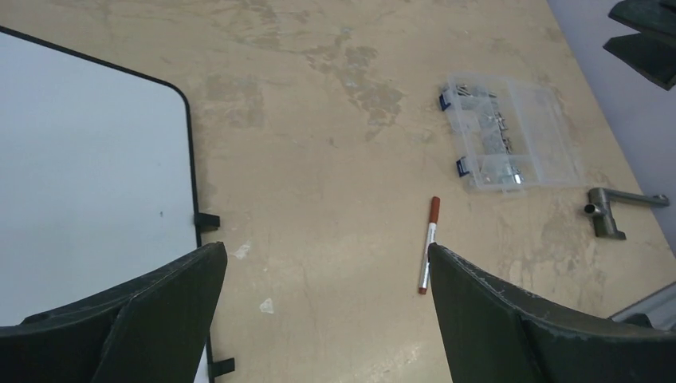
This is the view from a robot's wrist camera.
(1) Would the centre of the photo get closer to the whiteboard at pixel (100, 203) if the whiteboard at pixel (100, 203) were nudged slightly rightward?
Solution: yes
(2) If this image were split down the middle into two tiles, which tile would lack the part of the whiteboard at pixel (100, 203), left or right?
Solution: right
